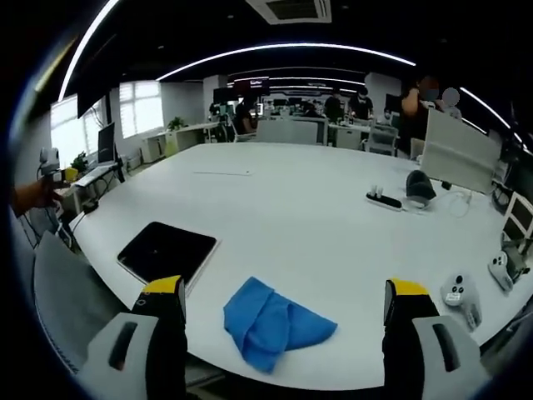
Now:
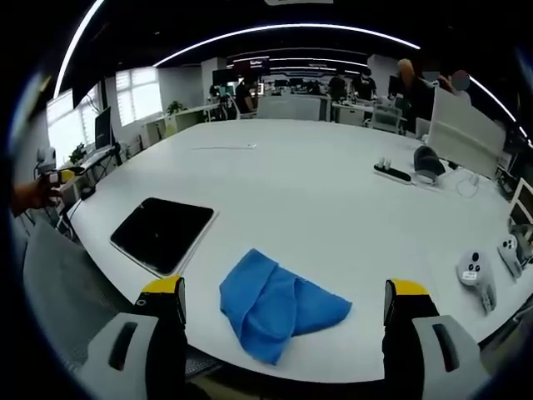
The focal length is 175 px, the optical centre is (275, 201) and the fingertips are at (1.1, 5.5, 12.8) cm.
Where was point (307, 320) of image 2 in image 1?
[299, 337]
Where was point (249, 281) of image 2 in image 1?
[249, 304]
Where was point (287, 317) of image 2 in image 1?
[281, 334]
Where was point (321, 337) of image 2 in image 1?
[310, 351]
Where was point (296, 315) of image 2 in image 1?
[289, 333]
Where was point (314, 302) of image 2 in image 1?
[305, 322]
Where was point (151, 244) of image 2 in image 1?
[156, 266]
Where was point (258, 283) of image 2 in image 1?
[257, 306]
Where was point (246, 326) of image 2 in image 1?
[247, 341]
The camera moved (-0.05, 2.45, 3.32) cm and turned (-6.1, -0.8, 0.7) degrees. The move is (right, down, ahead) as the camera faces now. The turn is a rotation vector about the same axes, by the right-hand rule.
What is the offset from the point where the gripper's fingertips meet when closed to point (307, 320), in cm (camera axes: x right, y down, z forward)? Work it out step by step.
In image 1: (299, 337)
Lens distortion: too large to triangulate
Depth ≈ 14.8 cm
Right of the camera ≈ 3.3 cm
Down from the camera ≈ 12.2 cm
From the fingertips = (right, down, depth) − fingertips = (3.3, 12.2, 14.8) − (1.1, 5.5, 12.8) = (2.2, 6.7, 2.0) cm
Would closing now pinch that exact spot? no
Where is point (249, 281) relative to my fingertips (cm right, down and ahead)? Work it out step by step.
In image 1: (249, 304)
Lens distortion: too large to triangulate
Depth ≈ 18.8 cm
Right of the camera ≈ -3.0 cm
Down from the camera ≈ 9.3 cm
From the fingertips = (right, down, depth) − fingertips = (-3.0, 9.3, 18.8) − (1.1, 5.5, 12.8) = (-4.1, 3.8, 6.0) cm
Would closing now pinch that exact spot? no
